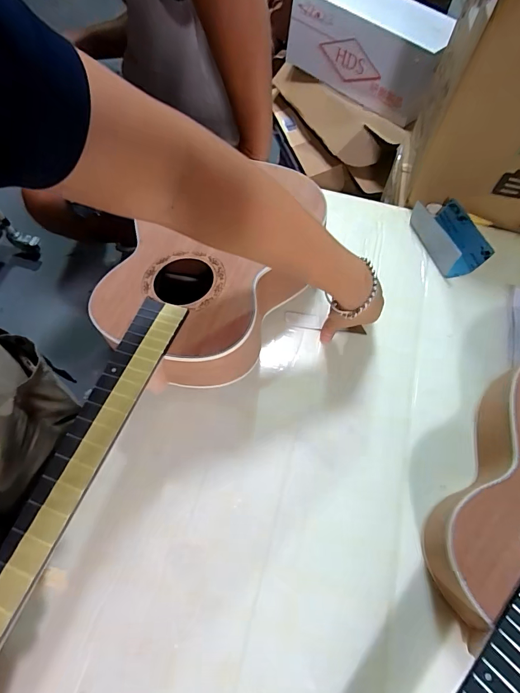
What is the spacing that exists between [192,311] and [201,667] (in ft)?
1.047

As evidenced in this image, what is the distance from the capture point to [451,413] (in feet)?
1.424

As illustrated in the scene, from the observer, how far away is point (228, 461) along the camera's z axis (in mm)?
406

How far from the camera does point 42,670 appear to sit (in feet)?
1.060

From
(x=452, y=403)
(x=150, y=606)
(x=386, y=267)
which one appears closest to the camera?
(x=150, y=606)

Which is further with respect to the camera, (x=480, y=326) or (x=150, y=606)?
(x=480, y=326)

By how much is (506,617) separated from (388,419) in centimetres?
19.4

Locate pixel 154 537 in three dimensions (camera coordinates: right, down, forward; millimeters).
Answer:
(-104, 188, 375)

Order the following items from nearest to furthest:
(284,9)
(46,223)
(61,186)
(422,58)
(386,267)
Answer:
(61,186), (386,267), (422,58), (46,223), (284,9)

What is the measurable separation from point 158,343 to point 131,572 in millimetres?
218

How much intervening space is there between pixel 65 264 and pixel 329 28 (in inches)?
46.76

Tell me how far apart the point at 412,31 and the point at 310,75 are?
230 mm

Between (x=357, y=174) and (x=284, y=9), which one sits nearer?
(x=357, y=174)

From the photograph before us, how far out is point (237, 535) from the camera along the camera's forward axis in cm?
37.6

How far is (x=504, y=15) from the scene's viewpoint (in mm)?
388

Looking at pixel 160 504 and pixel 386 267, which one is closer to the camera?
pixel 160 504

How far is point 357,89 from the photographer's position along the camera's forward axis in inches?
31.41

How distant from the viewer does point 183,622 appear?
344 millimetres

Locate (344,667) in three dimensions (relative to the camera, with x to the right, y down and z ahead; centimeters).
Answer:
(7.3, 27.8, 32.9)

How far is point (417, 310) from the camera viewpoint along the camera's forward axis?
503 mm

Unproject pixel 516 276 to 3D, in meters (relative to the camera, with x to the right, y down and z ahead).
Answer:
(0.356, -0.097, 0.529)

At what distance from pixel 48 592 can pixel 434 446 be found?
405 mm

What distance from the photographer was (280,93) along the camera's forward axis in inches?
37.25
